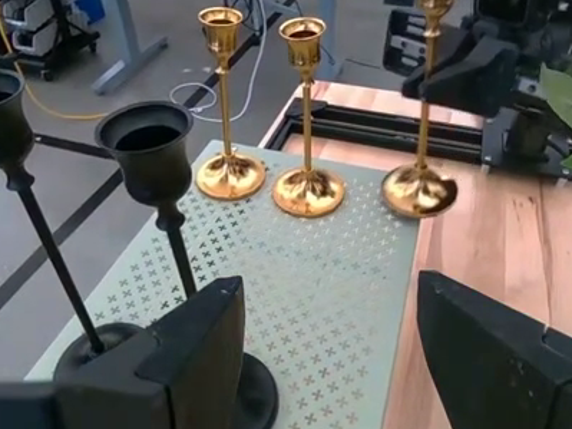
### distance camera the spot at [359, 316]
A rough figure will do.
About 332 millimetres.

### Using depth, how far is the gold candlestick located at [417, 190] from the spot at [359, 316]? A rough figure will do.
About 136 millimetres.

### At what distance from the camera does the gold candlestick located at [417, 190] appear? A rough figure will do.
About 406 millimetres.

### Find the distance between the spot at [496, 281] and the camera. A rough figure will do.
About 540 millimetres.

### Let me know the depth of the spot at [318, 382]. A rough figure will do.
About 297 millimetres.

